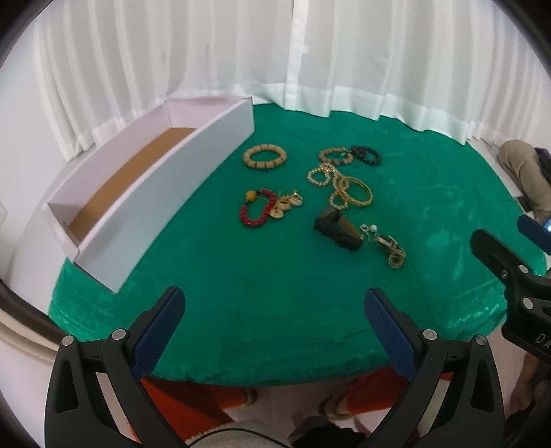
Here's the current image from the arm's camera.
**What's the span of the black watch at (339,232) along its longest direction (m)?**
roughly 0.074 m

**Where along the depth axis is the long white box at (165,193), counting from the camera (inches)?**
roughly 12.2 in

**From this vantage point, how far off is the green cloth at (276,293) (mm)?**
roughly 255 mm

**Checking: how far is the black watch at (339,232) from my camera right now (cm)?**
roughly 27.8 cm

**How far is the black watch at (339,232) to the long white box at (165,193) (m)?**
roughly 0.273 m

